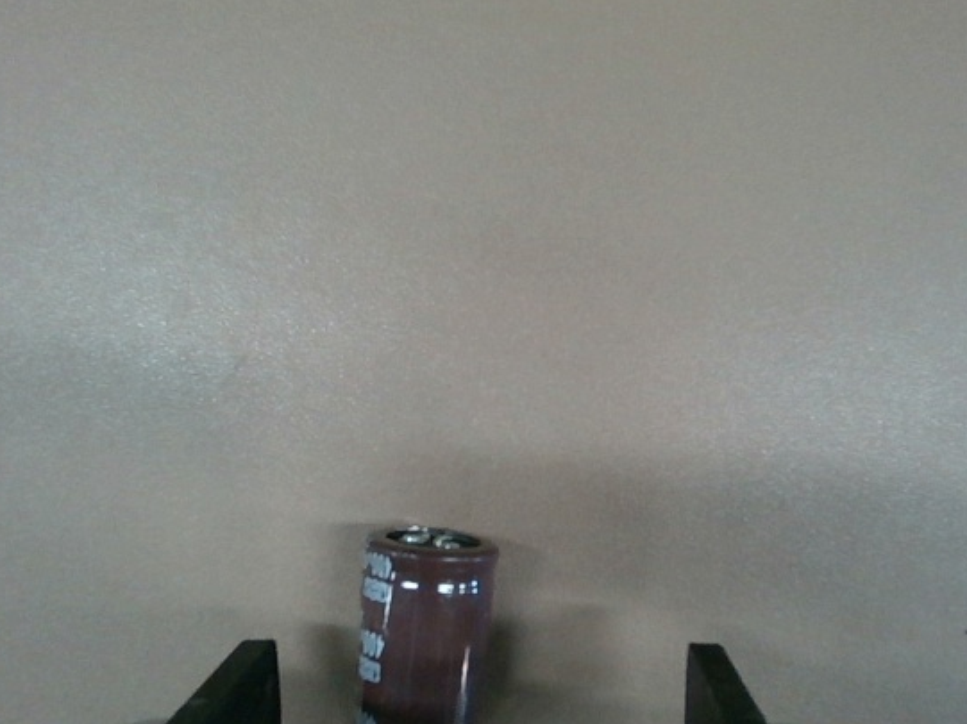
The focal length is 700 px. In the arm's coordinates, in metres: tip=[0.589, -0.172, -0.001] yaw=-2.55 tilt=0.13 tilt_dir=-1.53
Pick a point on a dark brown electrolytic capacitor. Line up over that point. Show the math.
Dark brown electrolytic capacitor: at (424, 680)
Going straight down, the gripper lands at: (482, 680)
Offset right in the image ≈ -0.012 m
Offset up in the image ≈ 0.009 m
Image right, in the arm's axes = (cos(yaw), sin(yaw)) = (cos(-2.55), sin(-2.55)) = (-0.830, -0.558)
Image up, in the arm's axes = (-sin(yaw), cos(yaw)) = (0.558, -0.830)
Move = offset right × image right + offset up × image up = -0.012 × (-0.830, -0.558) + 0.009 × (0.558, -0.830) = (0.015, -0.001) m
New position = tip + move = (0.589, -0.172) + (0.015, -0.001) = (0.604, -0.173) m
Distance to move = √(0.015² + (-0.001)²) = 0.015 m
Lined up before the move (within 0.02 m)? 0.015 < 0.02, so yes
